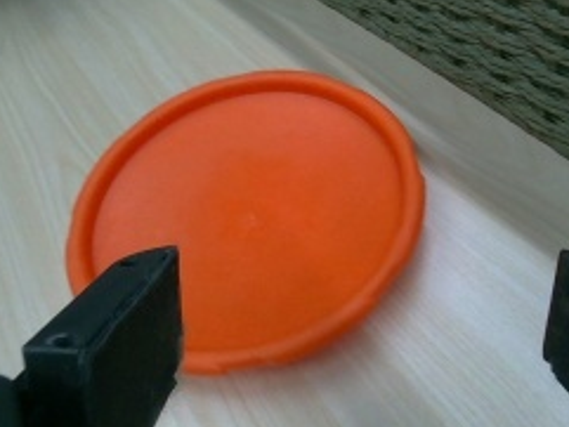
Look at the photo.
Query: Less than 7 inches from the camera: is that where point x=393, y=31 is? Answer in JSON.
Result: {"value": false}
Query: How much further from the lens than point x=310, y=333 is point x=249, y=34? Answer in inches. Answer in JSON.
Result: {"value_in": 6}
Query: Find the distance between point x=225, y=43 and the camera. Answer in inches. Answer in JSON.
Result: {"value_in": 12}
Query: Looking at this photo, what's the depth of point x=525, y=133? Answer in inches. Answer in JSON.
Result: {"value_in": 9}
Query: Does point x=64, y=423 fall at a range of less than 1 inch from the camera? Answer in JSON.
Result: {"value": false}
